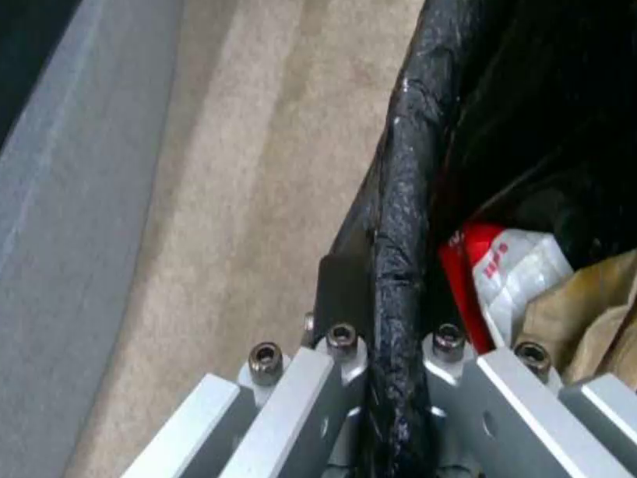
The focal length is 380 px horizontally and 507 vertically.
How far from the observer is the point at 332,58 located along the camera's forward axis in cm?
59.6

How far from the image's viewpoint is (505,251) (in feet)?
0.84

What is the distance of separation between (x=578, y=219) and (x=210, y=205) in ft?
1.44

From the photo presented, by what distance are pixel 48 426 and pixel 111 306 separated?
113 millimetres

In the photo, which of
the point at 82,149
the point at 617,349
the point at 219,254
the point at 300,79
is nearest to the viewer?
the point at 617,349

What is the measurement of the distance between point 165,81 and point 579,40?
1.891 feet

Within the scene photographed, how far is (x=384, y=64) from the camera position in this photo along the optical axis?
57.5 cm

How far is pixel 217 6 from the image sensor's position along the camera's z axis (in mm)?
683

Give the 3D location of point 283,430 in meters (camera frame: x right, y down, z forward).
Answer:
(-0.006, 0.027, 0.072)

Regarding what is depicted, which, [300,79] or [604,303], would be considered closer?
[604,303]

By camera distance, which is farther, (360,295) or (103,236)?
(103,236)

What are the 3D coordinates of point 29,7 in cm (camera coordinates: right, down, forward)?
(-27.2, -16.4, 37.4)

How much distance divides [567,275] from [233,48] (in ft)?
1.86

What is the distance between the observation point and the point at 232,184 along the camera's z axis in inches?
21.45

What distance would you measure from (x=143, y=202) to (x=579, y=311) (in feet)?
1.69

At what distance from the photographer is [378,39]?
59.5 cm

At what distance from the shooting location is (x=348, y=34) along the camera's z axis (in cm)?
61.0

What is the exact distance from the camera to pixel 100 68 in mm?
454

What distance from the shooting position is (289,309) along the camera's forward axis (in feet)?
1.53

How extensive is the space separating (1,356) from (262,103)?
15.19 inches

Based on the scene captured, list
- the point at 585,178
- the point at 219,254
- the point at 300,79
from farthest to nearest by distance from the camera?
the point at 300,79, the point at 219,254, the point at 585,178

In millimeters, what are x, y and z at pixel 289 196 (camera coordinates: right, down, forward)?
(-38, -44, 522)

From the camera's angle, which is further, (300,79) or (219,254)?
(300,79)
